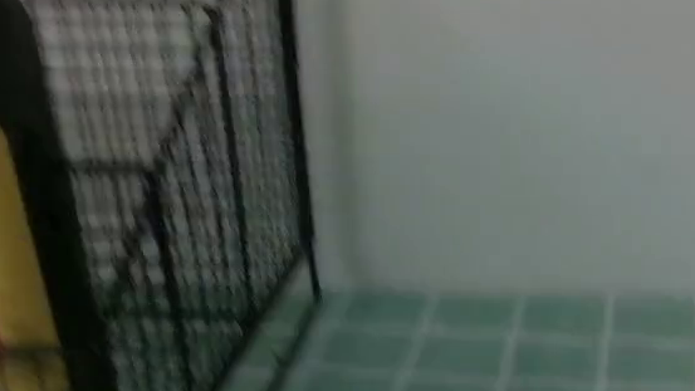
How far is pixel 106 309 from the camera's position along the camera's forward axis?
0.399 m

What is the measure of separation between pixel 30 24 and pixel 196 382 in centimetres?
17.5

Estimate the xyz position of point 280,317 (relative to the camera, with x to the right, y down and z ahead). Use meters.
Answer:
(-0.036, 0.066, 0.622)

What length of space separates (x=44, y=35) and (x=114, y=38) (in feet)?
0.118

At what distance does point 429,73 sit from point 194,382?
7.61 inches

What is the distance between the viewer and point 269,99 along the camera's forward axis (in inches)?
23.39

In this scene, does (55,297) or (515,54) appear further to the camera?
(515,54)

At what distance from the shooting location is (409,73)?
58.0 centimetres

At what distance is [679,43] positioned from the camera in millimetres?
539

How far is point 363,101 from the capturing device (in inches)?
23.32

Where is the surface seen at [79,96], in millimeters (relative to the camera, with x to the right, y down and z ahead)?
(-135, -50, 626)

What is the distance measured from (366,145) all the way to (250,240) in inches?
3.05

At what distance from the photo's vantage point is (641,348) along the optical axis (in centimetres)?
55.6

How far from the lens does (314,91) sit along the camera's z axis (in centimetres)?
59.6

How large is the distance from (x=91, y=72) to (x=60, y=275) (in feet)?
0.779

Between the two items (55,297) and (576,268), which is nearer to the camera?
(55,297)

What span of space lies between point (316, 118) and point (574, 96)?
0.134 metres

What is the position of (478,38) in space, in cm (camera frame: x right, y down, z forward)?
(6.4, -7.7, 56.2)

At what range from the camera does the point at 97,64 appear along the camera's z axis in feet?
2.017

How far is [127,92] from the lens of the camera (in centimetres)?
61.8
